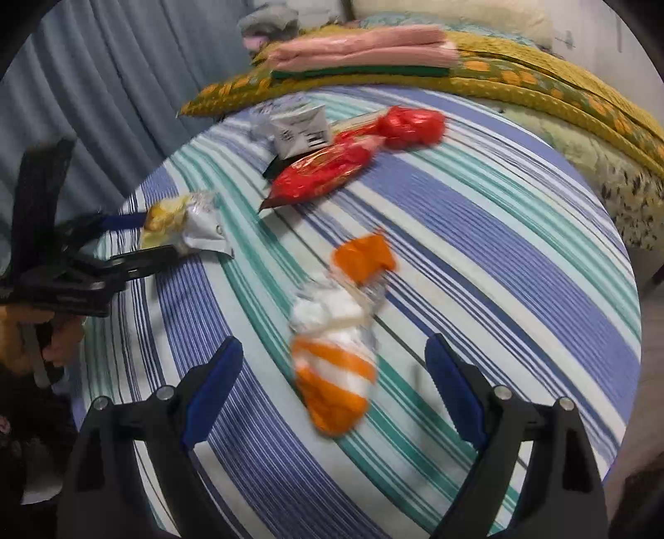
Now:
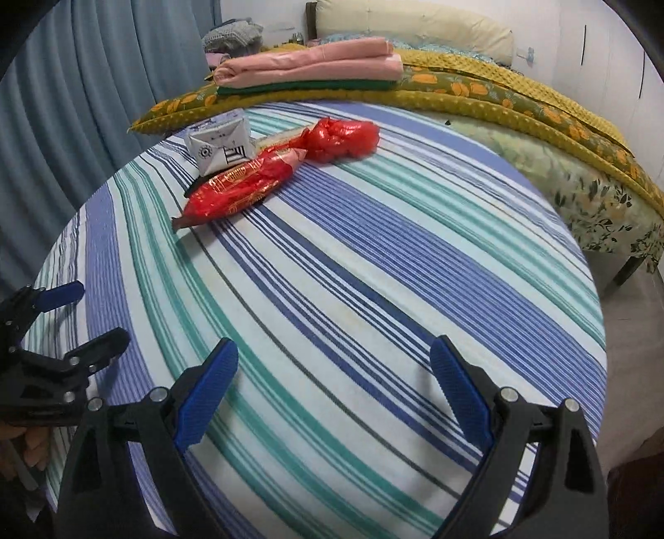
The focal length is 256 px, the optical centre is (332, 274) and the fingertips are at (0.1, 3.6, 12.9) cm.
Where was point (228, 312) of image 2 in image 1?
[325, 290]
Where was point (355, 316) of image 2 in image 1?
[443, 295]
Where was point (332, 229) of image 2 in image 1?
[415, 214]
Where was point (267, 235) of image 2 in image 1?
[355, 218]
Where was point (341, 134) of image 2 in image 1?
[413, 123]
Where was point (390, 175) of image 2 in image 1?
[459, 164]
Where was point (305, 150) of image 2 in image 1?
[384, 137]
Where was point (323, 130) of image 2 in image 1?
[395, 118]
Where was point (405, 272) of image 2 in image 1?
[481, 256]
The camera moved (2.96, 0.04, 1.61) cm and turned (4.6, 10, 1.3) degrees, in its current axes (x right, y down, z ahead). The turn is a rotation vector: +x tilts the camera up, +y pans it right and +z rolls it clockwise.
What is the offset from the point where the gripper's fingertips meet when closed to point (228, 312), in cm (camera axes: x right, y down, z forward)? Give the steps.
Match in image 1: (325, 290)
Lens distortion: too large to triangulate
Depth ≈ 14.3 cm
Right of the camera ≈ -6.2 cm
Down from the camera ≈ 2.3 cm
From the fingertips = (right, down, depth) - fingertips = (-6.2, 2.3, 14.3) - (0.1, 3.6, 12.9) = (-6.3, -1.3, 1.4) cm
Between the fingers? no
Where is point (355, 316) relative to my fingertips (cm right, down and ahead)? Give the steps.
Match in image 1: (443, 295)
Lens distortion: too large to triangulate
Depth ≈ 13.9 cm
Right of the camera = (x - centre x) * depth / focal length = (355 - 332) * 13.9 / 256 = 1.2 cm
Down from the camera = (y - centre y) * depth / focal length = (316 - 274) * 13.9 / 256 = 2.3 cm
From the fingertips = (right, down, depth) - fingertips = (1.2, 2.3, 13.9) - (0.1, 3.6, 12.9) = (1.1, -1.3, 1.0) cm
Between the fingers? maybe
